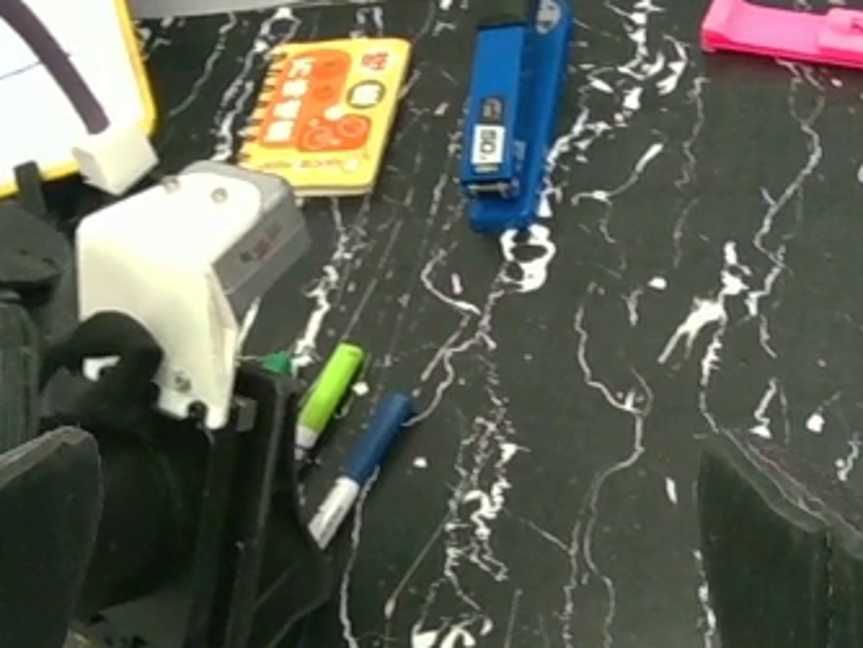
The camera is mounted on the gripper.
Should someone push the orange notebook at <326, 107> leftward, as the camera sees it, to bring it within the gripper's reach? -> no
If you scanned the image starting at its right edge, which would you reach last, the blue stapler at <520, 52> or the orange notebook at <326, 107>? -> the orange notebook
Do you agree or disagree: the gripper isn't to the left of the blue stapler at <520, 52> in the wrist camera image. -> disagree
